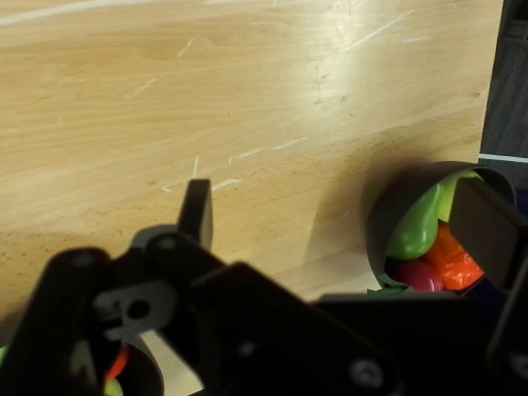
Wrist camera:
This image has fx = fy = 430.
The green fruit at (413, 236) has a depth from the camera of 42.5 centimeters.
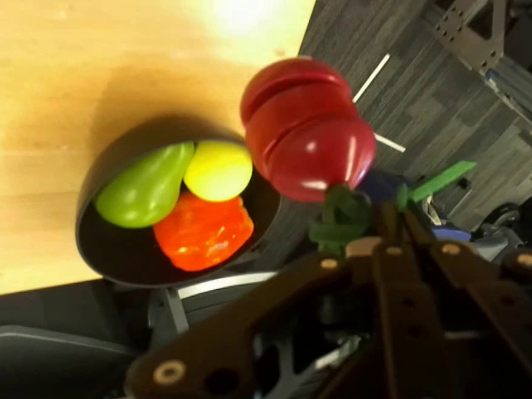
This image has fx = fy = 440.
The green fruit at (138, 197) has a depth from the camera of 33.9 centimeters.
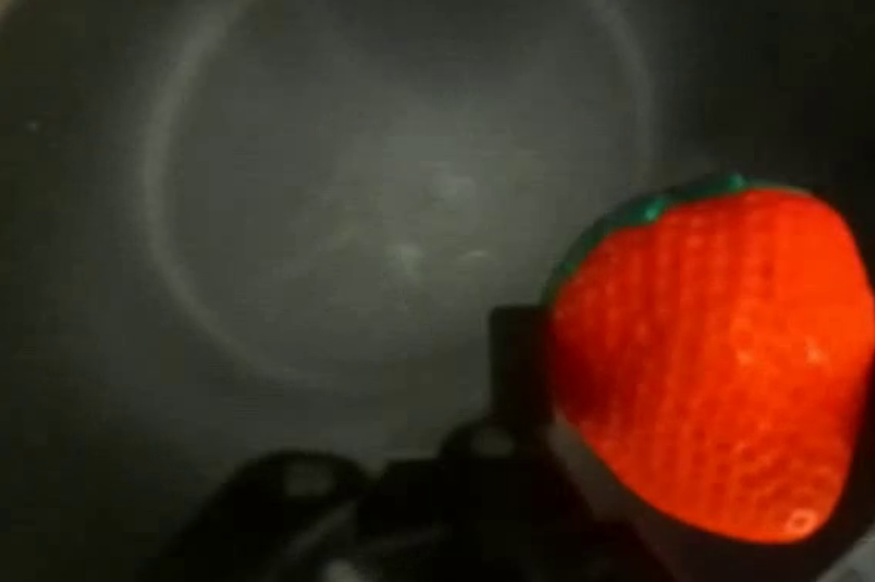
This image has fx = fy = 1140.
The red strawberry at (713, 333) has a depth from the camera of 14.6 centimeters.
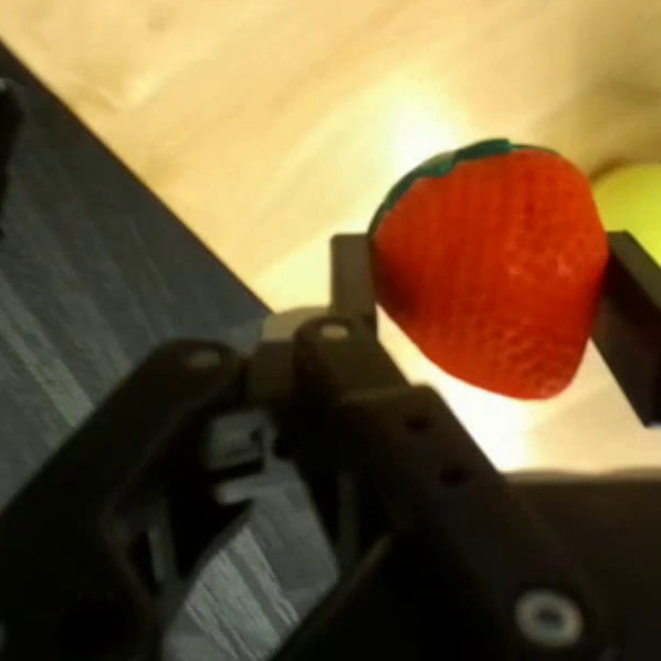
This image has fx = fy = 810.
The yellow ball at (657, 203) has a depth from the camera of 29.3 centimeters.
